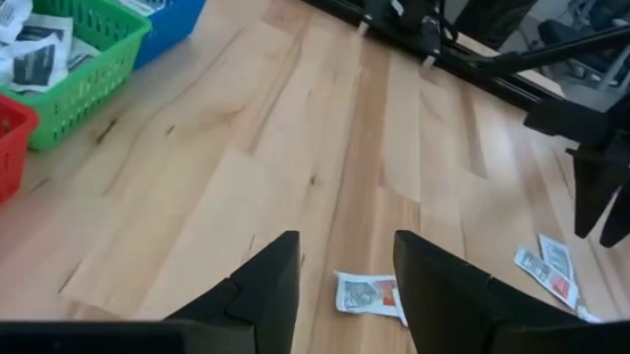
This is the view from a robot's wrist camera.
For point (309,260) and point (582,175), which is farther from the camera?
Point (582,175).
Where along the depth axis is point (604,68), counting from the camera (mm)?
2180 mm.
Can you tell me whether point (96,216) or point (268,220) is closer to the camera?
Point (96,216).
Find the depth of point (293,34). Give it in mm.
451 mm.
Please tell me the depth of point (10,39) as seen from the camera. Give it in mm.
242 mm.
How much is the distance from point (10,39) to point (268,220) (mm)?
207 mm.
